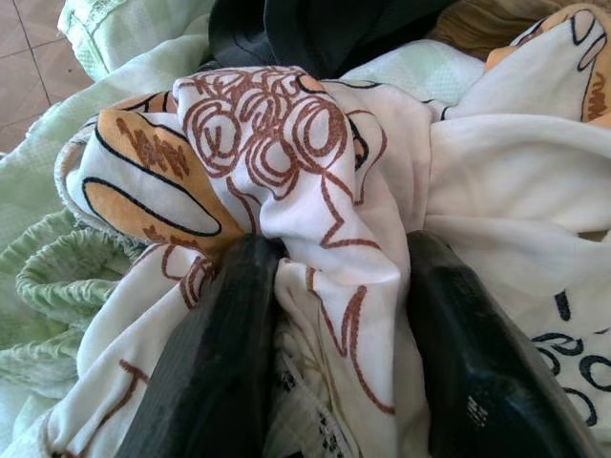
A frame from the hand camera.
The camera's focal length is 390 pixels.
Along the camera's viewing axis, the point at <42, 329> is 3.9 inches out.
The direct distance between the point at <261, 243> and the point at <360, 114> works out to 1.5 inches.
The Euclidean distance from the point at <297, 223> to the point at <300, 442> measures 1.5 inches.
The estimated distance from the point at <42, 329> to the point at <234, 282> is 2.4 inches.
